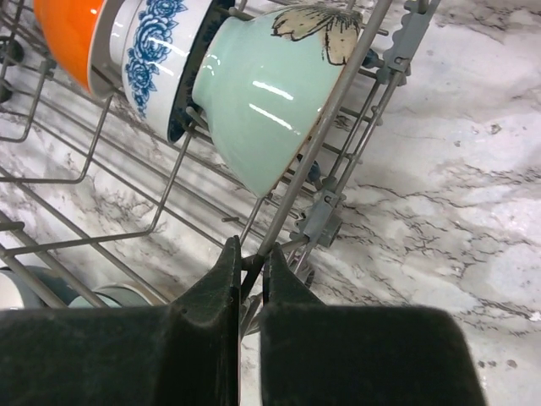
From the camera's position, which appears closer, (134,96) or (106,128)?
(134,96)

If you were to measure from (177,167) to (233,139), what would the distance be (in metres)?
0.169

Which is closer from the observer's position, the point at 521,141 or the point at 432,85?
the point at 521,141

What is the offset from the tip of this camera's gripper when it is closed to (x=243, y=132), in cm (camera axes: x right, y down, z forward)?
(-0.9, -5.6, 1.8)

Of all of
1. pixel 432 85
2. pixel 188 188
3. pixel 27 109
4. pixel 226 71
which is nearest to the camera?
pixel 226 71

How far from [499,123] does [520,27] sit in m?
0.067

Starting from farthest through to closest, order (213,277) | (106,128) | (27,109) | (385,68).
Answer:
(27,109)
(106,128)
(385,68)
(213,277)

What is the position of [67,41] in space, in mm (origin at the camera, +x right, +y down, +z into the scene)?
(-135, -107, 214)

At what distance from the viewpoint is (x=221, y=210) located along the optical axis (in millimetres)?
322

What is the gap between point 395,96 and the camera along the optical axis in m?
0.261

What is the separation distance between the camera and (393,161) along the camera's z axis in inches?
10.30

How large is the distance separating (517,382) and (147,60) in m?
0.324

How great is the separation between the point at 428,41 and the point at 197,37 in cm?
18.0

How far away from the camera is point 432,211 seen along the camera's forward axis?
0.823 ft

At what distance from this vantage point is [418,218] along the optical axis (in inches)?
10.02

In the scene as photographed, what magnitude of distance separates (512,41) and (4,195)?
596mm

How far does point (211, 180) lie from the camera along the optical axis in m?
0.326

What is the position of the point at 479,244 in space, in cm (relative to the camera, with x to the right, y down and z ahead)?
(15.0, 2.9, 23.9)

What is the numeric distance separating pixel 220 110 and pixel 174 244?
207 millimetres

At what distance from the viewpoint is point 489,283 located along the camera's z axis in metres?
0.237

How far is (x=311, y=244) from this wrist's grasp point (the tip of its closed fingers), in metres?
0.066

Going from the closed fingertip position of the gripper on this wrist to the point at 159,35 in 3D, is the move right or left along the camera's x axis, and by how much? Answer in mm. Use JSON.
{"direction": "left", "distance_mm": 57}

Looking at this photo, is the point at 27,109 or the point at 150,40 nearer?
the point at 150,40

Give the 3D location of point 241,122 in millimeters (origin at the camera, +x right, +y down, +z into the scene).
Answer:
(-16, -42, 165)

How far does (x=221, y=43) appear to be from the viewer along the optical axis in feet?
0.557

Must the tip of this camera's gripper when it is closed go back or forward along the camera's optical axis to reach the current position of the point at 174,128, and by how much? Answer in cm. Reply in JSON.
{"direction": "forward", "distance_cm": 5.9}

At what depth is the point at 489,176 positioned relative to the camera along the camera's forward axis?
237mm
